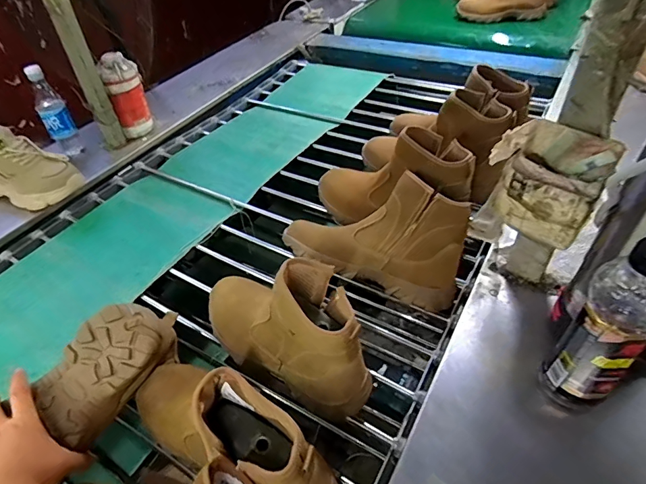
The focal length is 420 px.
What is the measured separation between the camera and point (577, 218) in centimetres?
48.9

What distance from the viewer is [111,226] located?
2.700ft

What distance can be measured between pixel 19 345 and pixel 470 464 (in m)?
0.674

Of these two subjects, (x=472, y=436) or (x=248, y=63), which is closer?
(x=472, y=436)

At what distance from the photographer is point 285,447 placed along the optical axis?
39.4cm

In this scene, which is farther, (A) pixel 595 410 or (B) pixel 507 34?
(B) pixel 507 34

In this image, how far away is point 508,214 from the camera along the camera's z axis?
1.796 feet

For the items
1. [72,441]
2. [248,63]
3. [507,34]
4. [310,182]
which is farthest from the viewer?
[507,34]

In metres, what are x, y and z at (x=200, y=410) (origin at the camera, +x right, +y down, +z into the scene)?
(-0.112, 0.153, 0.372)

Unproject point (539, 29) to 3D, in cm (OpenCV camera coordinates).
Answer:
(74.2, -73.6, 149.3)

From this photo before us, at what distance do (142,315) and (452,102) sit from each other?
62.4cm

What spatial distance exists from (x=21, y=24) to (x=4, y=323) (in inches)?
73.85

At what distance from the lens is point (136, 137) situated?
1.010 m

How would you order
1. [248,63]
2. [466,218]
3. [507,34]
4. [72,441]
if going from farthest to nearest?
[507,34] → [248,63] → [466,218] → [72,441]

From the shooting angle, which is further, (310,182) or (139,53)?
(139,53)

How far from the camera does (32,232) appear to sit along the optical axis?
0.826 meters

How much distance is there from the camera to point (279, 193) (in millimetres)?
892

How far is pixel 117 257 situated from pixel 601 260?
2.437 ft

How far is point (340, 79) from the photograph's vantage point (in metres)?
1.322

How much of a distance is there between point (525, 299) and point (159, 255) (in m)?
0.618

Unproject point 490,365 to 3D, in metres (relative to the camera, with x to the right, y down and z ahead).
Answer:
(0.216, 0.160, 0.559)

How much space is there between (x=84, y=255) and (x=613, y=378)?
0.826 meters

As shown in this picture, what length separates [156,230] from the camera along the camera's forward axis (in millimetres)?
815
